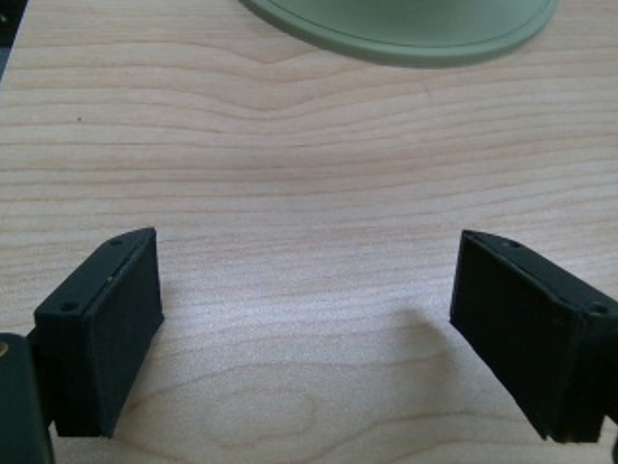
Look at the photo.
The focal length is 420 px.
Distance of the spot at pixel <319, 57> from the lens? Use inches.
around 6.2 inches

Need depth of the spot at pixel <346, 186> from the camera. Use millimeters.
around 129 millimeters

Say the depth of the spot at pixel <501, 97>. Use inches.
around 6.3 inches

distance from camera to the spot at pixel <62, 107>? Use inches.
around 5.1 inches

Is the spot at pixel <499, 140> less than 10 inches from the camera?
yes

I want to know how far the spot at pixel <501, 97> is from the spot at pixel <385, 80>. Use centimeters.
around 4.3 centimeters

